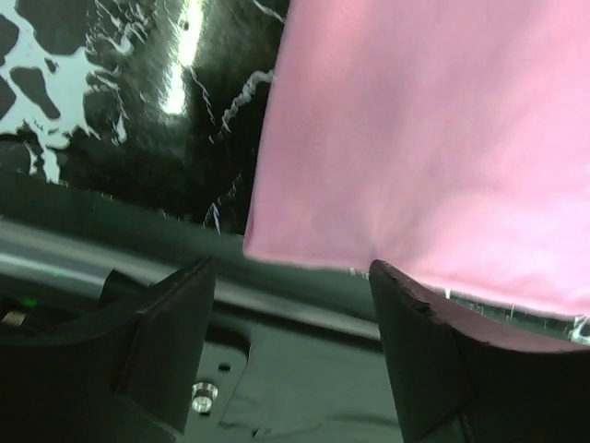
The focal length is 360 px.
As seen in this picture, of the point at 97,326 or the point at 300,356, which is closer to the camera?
the point at 97,326

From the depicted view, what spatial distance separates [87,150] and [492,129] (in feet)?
0.476

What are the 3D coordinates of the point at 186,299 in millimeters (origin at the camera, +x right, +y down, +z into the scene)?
(-35, 23, 113)

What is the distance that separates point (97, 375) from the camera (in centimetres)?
6.3

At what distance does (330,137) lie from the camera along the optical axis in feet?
0.417

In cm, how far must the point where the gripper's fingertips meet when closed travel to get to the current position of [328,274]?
1.9

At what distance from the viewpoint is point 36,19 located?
10.7 centimetres

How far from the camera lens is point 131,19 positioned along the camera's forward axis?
10.7 centimetres

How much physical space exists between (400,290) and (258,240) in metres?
0.059

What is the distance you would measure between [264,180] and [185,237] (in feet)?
0.143

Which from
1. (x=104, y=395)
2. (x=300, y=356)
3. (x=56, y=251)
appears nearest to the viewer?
(x=104, y=395)

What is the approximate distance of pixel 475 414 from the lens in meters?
0.065

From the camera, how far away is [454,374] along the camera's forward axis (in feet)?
0.237

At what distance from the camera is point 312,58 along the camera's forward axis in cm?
11.4

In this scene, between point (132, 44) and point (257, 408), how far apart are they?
0.182 m

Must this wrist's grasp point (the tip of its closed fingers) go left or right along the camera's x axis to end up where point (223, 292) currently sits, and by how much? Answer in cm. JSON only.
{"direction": "left", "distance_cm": 3.2}

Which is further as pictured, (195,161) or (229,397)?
(229,397)

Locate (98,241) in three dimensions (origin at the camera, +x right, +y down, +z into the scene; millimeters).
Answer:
(-87, 7, 156)

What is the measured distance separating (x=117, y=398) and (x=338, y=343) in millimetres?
125

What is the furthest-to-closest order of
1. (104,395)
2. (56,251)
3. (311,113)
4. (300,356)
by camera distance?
(300,356)
(56,251)
(311,113)
(104,395)

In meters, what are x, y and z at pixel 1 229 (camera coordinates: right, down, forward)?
(-0.126, 0.002, 0.151)

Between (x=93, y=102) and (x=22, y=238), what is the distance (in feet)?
0.254

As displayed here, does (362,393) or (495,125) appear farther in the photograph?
(362,393)

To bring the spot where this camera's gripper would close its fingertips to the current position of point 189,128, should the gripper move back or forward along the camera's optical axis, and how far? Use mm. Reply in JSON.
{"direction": "back", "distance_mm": 25}

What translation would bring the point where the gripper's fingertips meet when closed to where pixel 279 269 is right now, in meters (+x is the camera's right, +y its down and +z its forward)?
(-0.005, 0.000, 0.009)

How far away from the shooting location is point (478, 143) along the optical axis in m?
0.129

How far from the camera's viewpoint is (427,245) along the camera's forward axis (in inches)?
5.92
